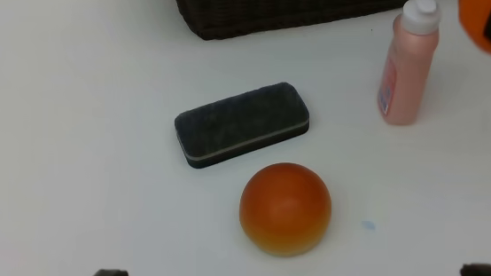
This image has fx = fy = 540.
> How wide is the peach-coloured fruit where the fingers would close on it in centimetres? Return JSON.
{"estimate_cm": 7}
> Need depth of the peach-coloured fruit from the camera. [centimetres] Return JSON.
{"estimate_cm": 38}
